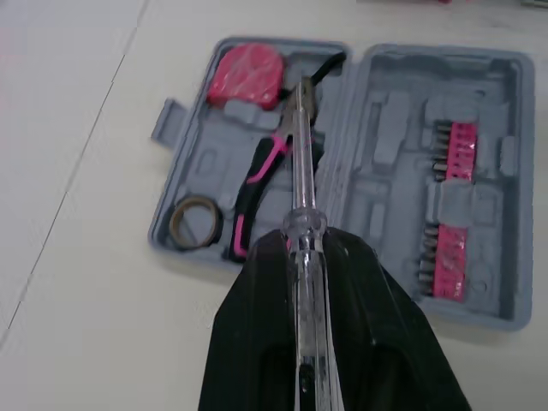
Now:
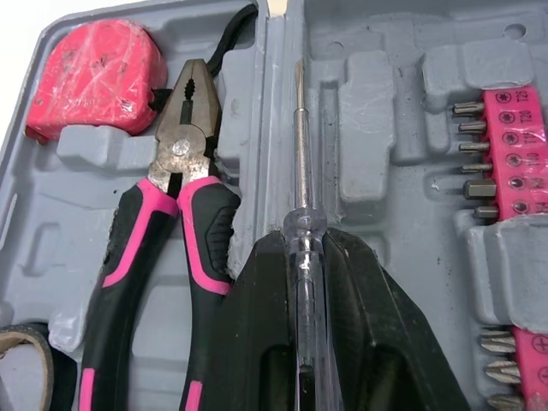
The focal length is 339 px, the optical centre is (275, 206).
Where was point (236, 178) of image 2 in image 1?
[322, 142]
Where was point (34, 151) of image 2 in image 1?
[205, 109]
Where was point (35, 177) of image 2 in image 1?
[204, 124]
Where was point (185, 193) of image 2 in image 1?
[294, 145]
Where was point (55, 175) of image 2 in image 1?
[215, 125]
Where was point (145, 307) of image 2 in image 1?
[266, 197]
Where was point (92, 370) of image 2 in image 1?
[241, 217]
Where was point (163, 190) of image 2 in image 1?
[284, 141]
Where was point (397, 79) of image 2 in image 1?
[413, 108]
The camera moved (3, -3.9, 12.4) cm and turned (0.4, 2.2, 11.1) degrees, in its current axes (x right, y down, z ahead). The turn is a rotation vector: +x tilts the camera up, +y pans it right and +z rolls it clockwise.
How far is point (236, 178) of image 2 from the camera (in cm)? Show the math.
Same point in image 1: (322, 142)
Lens distortion: small
Corrected for the turn = (322, 142) rotated by (-0.4, -2.2, -11.1) degrees = (296, 138)
Shift in x = 296 - 236 = 60 px
Pixels from centre = 296 - 275 = 21 px
Depth = (focal length * move right - pixels from centre * move ahead) / shift = (339 * 3 - 21 * 12.4) / 60 = (1017 - 260.4) / 60 = 756.6 / 60 = 12.6 cm
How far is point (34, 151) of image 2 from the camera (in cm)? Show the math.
Same point in image 1: (205, 109)
Lens distortion: small
Corrected for the turn = (205, 109) rotated by (-0.4, -2.2, -11.1) degrees = (174, 127)
Shift in x = 174 - 34 = 140 px
Pixels from centre = 174 - 275 = -101 px
Depth = (focal length * move right - pixels from centre * move ahead) / shift = (339 * 3 - (-101) * 12.4) / 140 = (1017 - (-1252.4)) / 140 = 2269.4 / 140 = 16.2 cm
